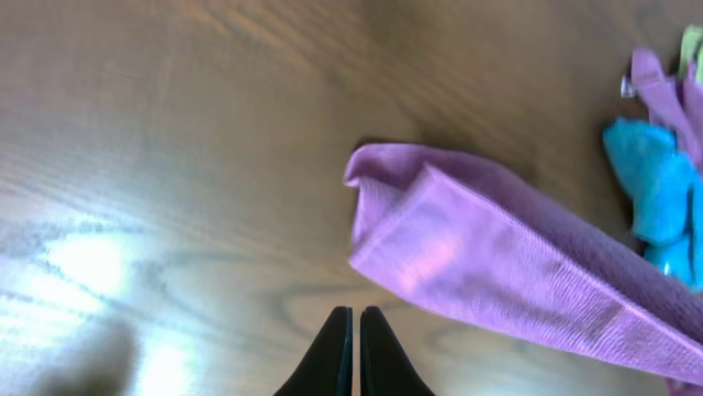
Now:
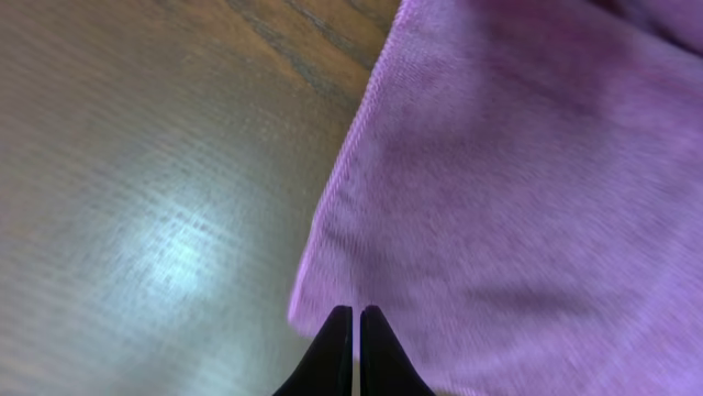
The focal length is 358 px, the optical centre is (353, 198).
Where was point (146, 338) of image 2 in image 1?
[166, 179]
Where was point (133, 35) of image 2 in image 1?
[138, 14]
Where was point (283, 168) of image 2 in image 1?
[227, 78]
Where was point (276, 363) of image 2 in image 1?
[240, 184]
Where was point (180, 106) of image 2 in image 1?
[168, 49]
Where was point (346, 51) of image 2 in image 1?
[249, 18]
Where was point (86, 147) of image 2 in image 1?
[118, 75]
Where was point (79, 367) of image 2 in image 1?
[128, 202]
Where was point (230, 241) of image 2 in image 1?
[205, 119]
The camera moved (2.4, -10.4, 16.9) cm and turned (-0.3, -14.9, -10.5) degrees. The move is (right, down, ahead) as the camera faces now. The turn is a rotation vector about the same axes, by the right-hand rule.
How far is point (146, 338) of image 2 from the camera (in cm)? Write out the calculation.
In image 1: (166, 179)
Lens distortion: small
Corrected for the turn = (166, 179) rotated by (0.3, 14.9, 10.5) degrees = (278, 156)
Parallax in y = 156 - 338 = -182 px
Pixels from centre = 156 - 198 = -42 px
Depth = (focal length * move down - pixels from centre * move ahead) / parallax = (358 * (-10.4) - (-42) * 16.9) / (-182) = (-3723.2 - (-709.8)) / (-182) = -3013.4 / (-182) = 16.6 cm
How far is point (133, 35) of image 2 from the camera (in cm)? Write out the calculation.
In image 1: (138, 14)
Lens distortion: small
Corrected for the turn = (138, 14) rotated by (0.3, 14.9, 10.5) degrees = (281, 5)
Parallax in x = 281 - 133 = 148 px
Pixels from centre = 281 - 353 = -72 px
Depth = (focal length * move right - pixels from centre * move ahead) / parallax = (358 * 2.4 - (-72) * 16.9) / 148 = (859.2 - (-1216.8)) / 148 = 2076 / 148 = 14.0 cm
